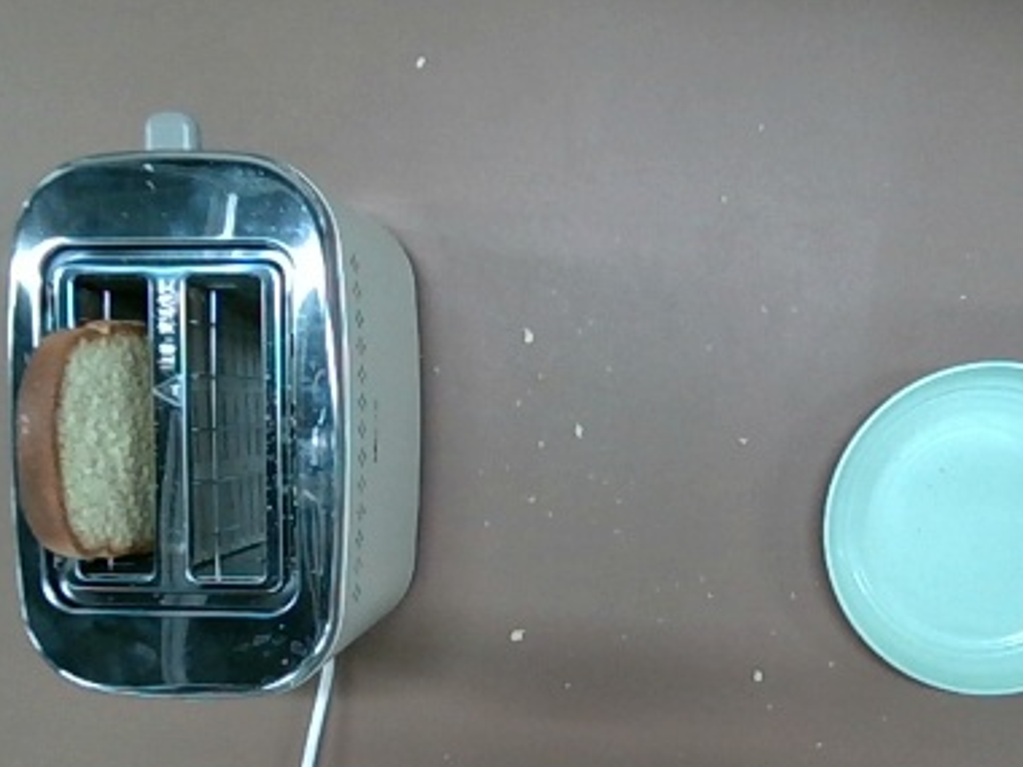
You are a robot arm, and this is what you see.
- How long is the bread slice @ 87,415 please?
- 10 cm
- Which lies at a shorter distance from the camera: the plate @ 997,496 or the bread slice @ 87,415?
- the bread slice
